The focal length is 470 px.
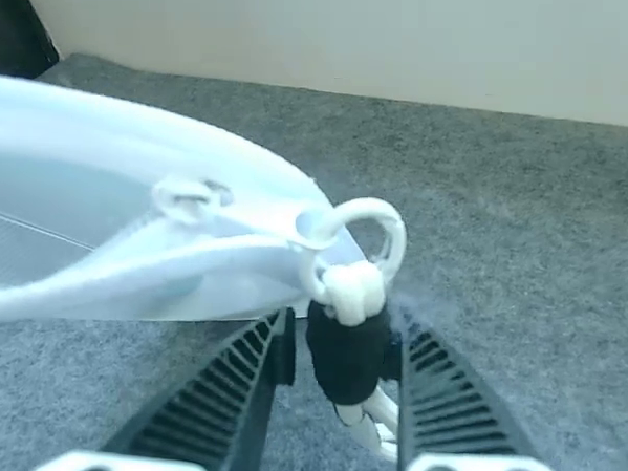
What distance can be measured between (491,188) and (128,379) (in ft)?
0.879

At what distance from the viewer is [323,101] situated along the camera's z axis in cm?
46.7

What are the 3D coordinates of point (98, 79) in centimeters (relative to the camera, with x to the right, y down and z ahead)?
(-26.9, -19.5, 60.0)

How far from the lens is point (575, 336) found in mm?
246

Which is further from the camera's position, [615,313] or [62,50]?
[62,50]

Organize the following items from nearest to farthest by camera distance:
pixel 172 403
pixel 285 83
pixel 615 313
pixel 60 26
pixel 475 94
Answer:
pixel 172 403
pixel 615 313
pixel 475 94
pixel 285 83
pixel 60 26

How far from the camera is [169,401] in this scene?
0.088 m

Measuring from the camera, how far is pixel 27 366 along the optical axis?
299 mm

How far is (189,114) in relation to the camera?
495 millimetres

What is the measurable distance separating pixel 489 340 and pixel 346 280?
0.593 feet

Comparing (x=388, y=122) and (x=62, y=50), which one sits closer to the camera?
(x=388, y=122)

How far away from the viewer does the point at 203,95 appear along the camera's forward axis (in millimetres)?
518

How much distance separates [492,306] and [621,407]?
7.7 centimetres

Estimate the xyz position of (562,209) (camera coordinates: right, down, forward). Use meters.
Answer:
(0.165, -0.017, 0.310)

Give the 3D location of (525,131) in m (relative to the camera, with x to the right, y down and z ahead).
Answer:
(0.170, -0.083, 0.374)

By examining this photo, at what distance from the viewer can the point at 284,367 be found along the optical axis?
0.115 metres

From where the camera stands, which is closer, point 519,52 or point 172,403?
point 172,403

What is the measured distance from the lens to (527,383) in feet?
0.760

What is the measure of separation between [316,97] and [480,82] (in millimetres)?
161

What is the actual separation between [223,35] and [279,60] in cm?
6.6

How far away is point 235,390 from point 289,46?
42.5 centimetres

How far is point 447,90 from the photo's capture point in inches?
16.33

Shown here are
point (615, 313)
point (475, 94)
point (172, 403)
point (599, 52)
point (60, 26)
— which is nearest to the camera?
point (172, 403)
